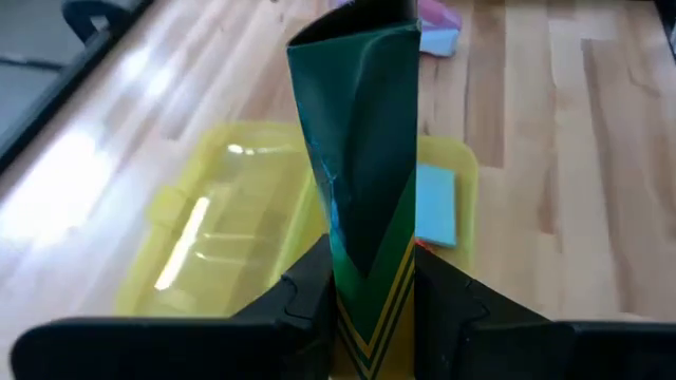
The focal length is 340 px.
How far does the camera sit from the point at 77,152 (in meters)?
0.398

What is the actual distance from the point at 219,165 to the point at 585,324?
0.371 metres

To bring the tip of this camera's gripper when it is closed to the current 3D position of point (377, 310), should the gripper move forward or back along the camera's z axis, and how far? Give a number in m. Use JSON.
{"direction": "back", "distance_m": 0.035}

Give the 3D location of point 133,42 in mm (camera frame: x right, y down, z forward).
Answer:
(-304, -221, 498)

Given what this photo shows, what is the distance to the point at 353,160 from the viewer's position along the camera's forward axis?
0.210ft

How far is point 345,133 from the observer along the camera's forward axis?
0.062 m

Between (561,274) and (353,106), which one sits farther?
(561,274)

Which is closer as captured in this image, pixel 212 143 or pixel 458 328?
pixel 458 328

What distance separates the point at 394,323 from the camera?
7.7 centimetres

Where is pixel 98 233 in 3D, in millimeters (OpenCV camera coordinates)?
(-244, 41, 342)

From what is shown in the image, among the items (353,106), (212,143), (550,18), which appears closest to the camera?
(353,106)

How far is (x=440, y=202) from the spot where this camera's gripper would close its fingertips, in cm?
21.2

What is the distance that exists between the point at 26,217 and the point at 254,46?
0.330m

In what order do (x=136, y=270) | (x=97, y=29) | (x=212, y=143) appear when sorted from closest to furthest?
(x=136, y=270)
(x=212, y=143)
(x=97, y=29)

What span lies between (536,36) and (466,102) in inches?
5.87

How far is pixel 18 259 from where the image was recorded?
1.105 feet

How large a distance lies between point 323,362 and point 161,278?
292mm

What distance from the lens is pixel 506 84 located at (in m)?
0.389

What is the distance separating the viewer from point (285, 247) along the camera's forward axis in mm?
314

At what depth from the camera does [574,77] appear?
1.266ft

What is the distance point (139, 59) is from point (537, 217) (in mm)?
532

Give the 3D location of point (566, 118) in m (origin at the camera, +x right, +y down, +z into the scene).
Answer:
(0.239, -0.078, 0.358)

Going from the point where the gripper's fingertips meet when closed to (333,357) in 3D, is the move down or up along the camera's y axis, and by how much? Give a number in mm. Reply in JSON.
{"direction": "down", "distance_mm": 19}

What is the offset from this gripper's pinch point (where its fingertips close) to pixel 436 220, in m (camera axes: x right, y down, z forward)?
(0.073, 0.004, 0.187)

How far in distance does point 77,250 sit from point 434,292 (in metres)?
0.386

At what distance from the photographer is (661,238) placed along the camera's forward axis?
0.937 feet

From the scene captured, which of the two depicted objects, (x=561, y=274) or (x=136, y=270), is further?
(x=136, y=270)
